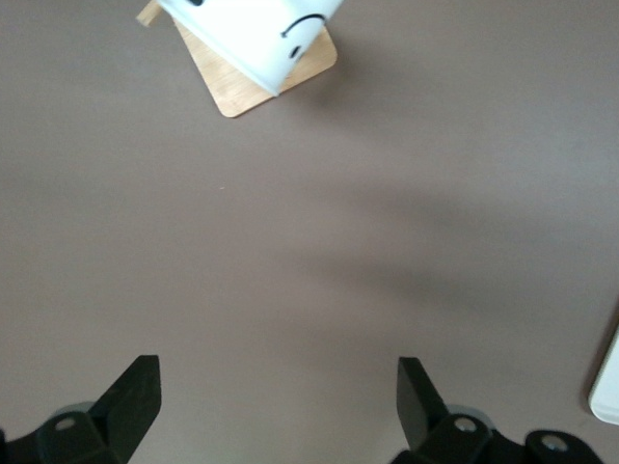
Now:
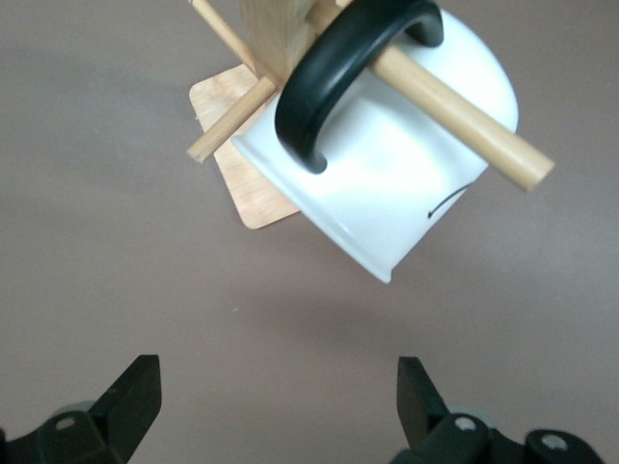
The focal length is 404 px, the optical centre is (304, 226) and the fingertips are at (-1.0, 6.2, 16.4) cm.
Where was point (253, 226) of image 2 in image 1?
[230, 115]
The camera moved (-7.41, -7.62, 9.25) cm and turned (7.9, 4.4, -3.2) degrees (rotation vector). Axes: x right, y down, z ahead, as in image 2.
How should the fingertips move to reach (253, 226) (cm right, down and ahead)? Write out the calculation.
Match in image 1: (230, 115)
Lens distortion: small
Corrected for the turn = (230, 115) rotated by (-7.9, -4.4, 3.2) degrees = (205, 167)
Disparity in y = 167 - 226 = -59 px
Pixels from centre = 167 - 226 = -59 px
Depth = (focal length * move down - pixels from centre * move ahead) / disparity = (404 * (-7.62) - (-59) * 9.25) / (-59) = (-3078.48 - (-545.75)) / (-59) = -2532.73 / (-59) = 42.9 cm
Right of the camera = (x - centre x) * depth / focal length = (253 - 304) * 42.9 / 404 = -5.4 cm
Down from the camera = (y - centre y) * depth / focal length = (226 - 226) * 42.9 / 404 = 0.0 cm
From the fingertips = (right, down, depth) - fingertips = (-5.4, 0.0, 42.9) - (-1.0, 6.2, 16.4) = (-4.4, -6.2, 26.5) cm
Is that point where the fingertips would close? no
